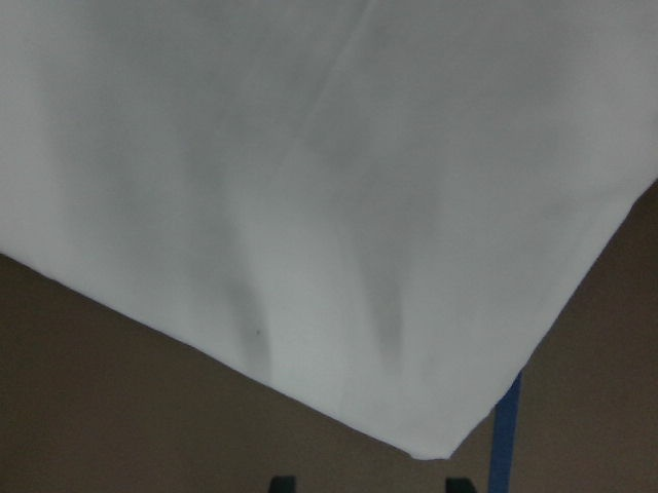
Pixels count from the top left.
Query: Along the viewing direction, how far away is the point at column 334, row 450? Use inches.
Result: 8.7 inches from the camera.
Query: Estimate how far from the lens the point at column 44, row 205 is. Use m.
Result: 0.207 meters or so.
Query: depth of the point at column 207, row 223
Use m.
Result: Roughly 0.202 meters.
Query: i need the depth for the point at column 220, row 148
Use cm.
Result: Maybe 19.6 centimeters.
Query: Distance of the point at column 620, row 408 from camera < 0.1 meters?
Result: no
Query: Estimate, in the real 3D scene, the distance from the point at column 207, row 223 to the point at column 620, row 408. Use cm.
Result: roughly 19.5 centimeters
